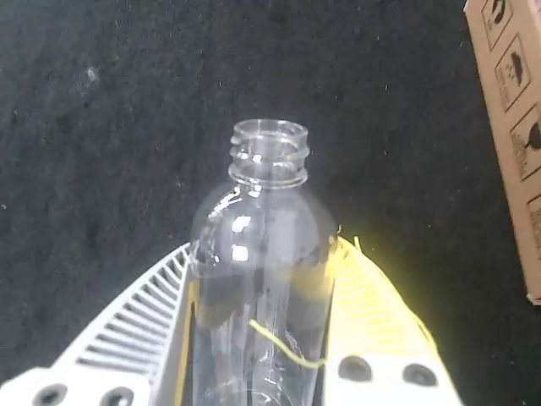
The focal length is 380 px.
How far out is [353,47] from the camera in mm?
211

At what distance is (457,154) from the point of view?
0.18 m

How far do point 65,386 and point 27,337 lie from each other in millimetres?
141

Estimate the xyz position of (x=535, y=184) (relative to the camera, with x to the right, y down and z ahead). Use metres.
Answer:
(0.103, -0.005, 0.144)

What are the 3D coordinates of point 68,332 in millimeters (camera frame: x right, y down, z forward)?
(-91, 64, 184)

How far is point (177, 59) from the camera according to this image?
22.7cm

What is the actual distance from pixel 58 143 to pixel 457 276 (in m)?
0.22

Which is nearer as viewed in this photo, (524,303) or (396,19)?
(524,303)

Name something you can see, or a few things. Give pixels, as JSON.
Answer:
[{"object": "clear uncapped bottle", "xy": [258, 254]}]

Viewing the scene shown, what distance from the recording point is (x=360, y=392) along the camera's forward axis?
0.07 meters

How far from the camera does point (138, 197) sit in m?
0.20

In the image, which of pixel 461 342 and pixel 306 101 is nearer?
pixel 461 342

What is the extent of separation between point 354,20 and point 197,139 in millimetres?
111

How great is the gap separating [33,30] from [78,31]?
35 millimetres

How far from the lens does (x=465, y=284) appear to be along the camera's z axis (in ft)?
0.53

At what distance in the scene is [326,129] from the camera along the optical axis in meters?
0.20

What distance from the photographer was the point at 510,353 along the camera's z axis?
15.2 cm

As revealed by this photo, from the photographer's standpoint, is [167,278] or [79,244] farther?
[79,244]
